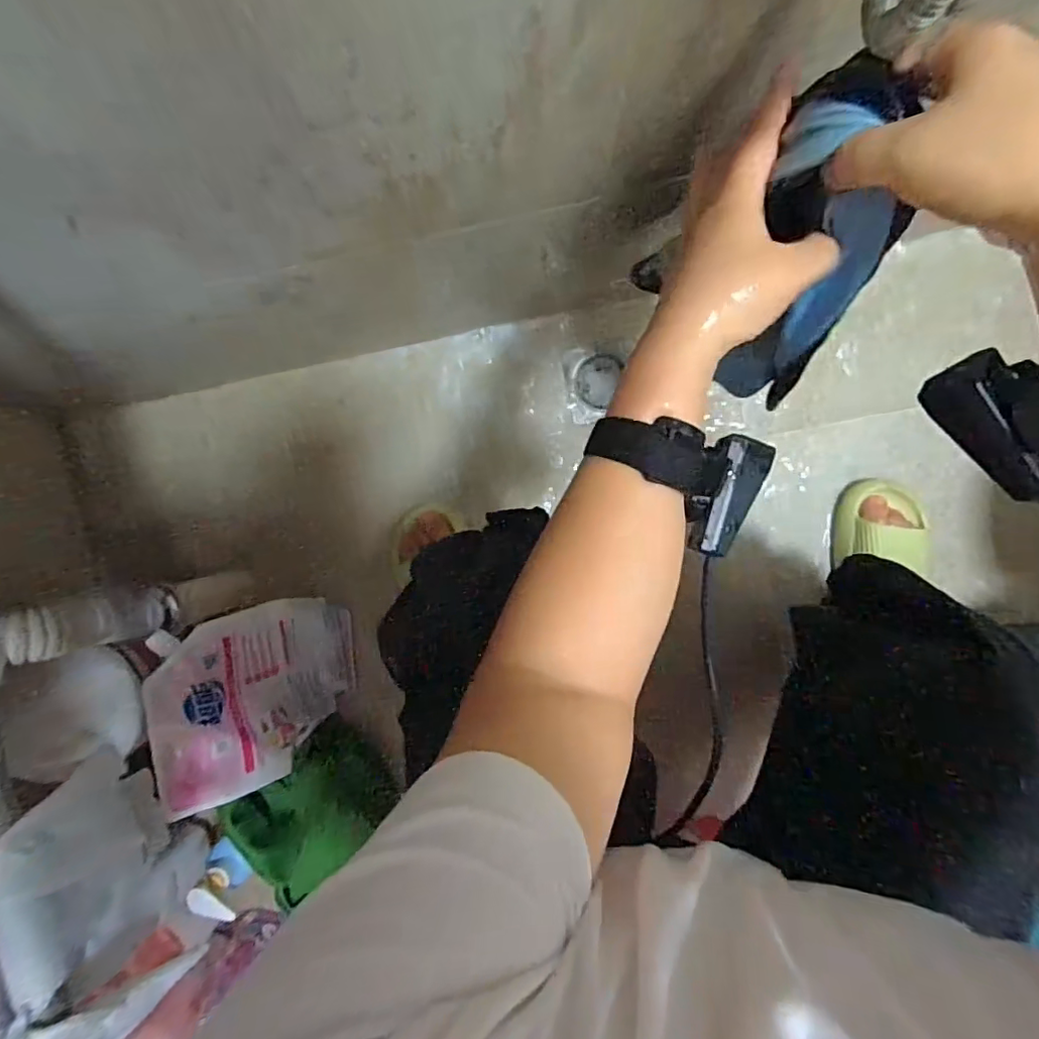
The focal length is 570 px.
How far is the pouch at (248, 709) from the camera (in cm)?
66.9
